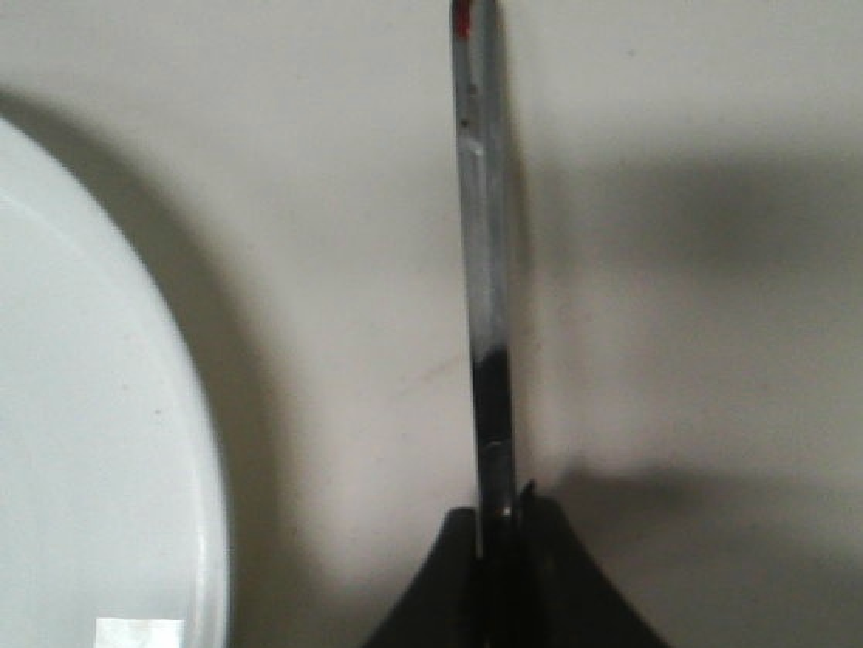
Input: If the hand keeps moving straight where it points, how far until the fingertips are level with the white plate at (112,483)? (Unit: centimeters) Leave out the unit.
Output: 2.1
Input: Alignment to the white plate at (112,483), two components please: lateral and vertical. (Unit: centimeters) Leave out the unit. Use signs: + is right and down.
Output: -7.0, -0.1
